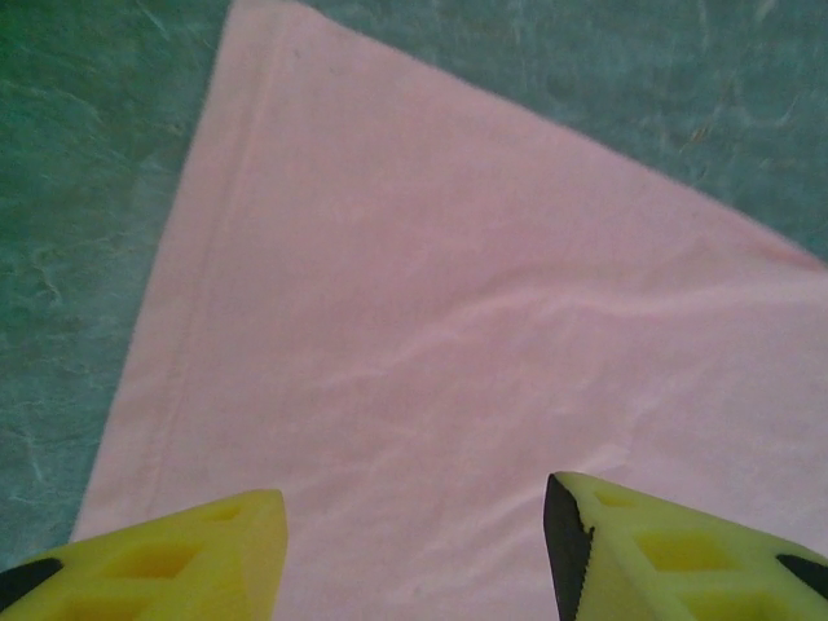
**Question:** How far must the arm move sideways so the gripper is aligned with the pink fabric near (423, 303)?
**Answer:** right: 0.004 m

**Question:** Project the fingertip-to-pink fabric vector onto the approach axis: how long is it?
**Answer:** 0.129 m

